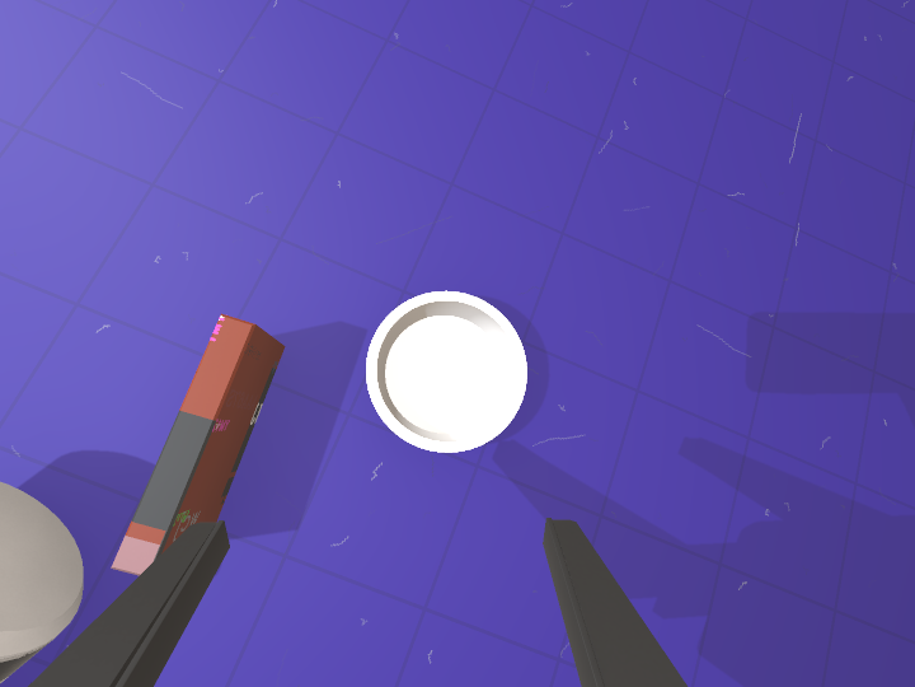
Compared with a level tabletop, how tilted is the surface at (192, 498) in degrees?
90
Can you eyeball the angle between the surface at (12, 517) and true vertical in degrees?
0
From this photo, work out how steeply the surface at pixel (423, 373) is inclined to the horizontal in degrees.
0
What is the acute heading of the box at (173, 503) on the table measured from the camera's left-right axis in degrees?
74
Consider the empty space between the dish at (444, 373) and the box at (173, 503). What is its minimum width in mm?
36
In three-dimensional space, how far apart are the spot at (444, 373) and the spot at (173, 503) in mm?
106
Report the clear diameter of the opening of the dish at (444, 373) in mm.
58
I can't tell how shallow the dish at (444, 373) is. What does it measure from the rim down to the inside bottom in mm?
13
